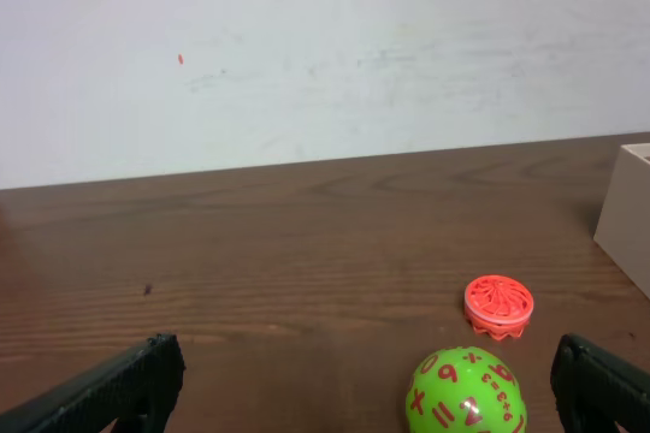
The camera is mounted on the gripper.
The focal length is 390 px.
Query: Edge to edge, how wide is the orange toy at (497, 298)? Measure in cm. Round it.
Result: 5 cm
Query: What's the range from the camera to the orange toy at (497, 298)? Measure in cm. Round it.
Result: 30 cm
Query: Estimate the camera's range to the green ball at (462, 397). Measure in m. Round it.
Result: 0.20 m
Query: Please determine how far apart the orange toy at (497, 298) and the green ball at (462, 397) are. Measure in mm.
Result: 123 mm
